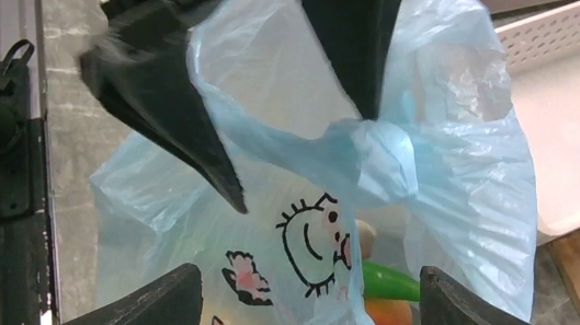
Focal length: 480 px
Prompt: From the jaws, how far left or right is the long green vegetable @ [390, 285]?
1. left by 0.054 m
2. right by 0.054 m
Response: 2. right by 0.054 m

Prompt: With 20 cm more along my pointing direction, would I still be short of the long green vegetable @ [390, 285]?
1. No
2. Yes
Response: 1. No

